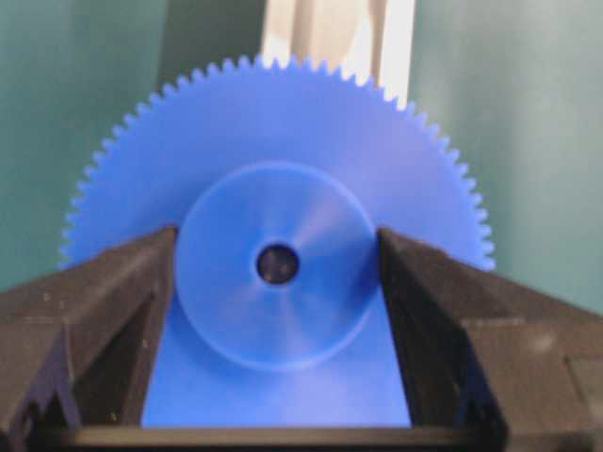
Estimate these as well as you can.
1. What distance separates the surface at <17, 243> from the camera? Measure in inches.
roughly 8.6 inches
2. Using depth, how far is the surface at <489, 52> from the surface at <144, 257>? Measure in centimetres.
roughly 14.9 centimetres
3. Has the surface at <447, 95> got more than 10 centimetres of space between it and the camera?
yes
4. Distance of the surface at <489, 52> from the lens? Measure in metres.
roughly 0.212 metres
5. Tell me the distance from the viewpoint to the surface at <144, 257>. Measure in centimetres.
roughly 12.6 centimetres
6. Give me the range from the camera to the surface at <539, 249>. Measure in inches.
roughly 8.6 inches
